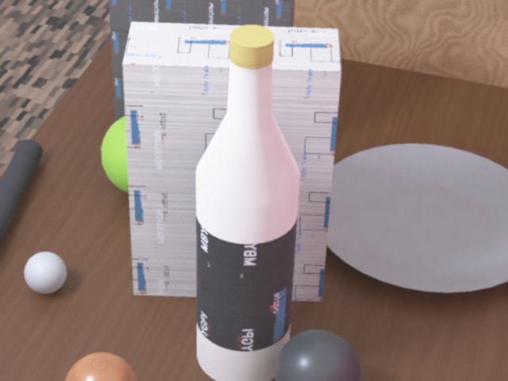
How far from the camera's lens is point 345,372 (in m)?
0.89

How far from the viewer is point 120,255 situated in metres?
1.07

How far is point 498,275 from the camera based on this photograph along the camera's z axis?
103.8 cm

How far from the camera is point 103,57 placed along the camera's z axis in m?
1.34

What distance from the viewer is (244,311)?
2.942ft

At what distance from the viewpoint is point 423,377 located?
0.96m

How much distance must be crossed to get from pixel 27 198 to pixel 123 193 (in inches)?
3.61

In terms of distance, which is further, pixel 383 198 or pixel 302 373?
pixel 383 198

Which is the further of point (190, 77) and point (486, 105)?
point (486, 105)

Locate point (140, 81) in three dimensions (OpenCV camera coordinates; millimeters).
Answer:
(-86, -83, 894)

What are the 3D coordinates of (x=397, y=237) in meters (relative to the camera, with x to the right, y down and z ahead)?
(0.133, 0.044, 1.095)

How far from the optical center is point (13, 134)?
7.762 ft

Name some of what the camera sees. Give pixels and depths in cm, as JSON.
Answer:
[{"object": "plate", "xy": [421, 217], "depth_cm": 112.0}]

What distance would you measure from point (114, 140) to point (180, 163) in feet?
0.58

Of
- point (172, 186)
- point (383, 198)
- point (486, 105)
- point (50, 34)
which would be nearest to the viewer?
point (172, 186)

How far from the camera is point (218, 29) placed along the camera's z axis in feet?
3.04

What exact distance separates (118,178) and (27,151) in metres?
0.11

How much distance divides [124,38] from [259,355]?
35.8cm
